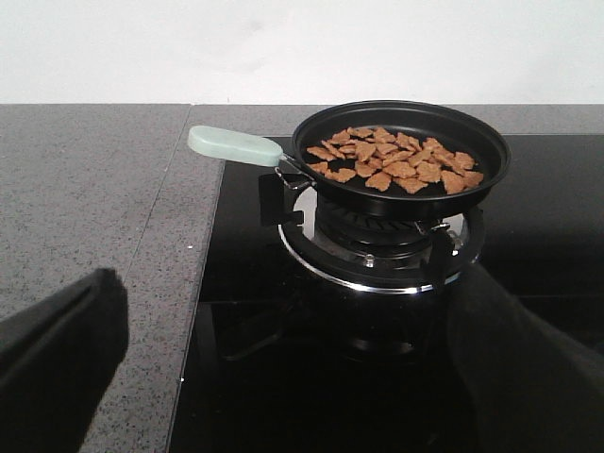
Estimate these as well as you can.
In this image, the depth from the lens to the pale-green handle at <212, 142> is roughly 29.9 centimetres.
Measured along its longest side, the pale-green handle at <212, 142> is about 6.3 centimetres.
